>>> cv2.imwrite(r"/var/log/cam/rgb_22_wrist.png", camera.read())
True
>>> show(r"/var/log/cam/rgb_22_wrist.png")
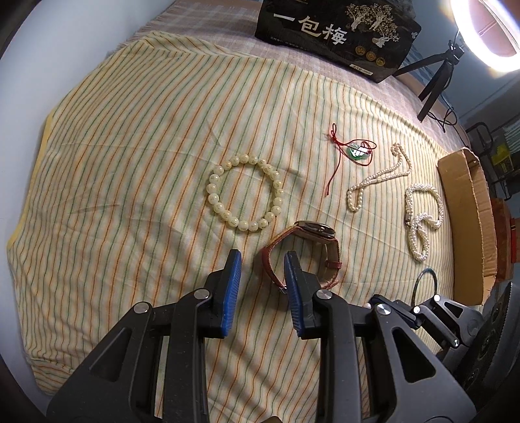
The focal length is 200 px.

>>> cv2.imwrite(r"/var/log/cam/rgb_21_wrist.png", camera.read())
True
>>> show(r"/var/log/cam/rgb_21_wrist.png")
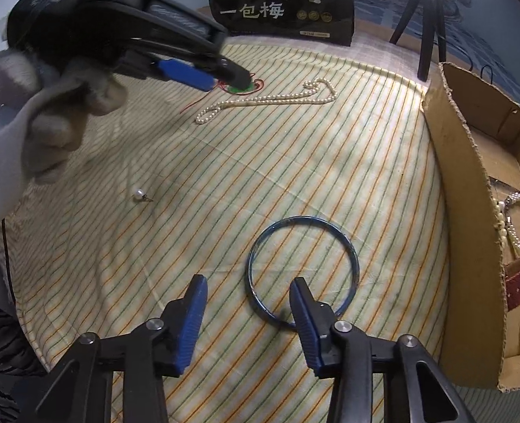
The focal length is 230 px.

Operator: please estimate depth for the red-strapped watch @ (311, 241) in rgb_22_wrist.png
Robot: That's 15.7 cm.
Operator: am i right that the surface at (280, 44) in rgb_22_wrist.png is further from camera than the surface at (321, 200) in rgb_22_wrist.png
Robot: Yes.
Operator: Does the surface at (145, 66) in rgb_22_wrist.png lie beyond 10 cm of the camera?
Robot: Yes.
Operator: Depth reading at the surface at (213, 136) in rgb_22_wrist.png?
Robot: Roughly 15.8 cm from the viewpoint.
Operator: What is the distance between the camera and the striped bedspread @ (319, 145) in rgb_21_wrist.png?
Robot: About 18.1 cm.
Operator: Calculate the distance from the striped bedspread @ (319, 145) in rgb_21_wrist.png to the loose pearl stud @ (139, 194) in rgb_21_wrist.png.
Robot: About 15.6 cm, straight-line.
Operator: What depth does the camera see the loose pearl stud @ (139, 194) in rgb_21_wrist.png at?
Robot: The depth is 17.9 cm.
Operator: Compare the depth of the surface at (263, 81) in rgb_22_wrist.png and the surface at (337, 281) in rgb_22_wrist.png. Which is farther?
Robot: I think the surface at (263, 81) in rgb_22_wrist.png.
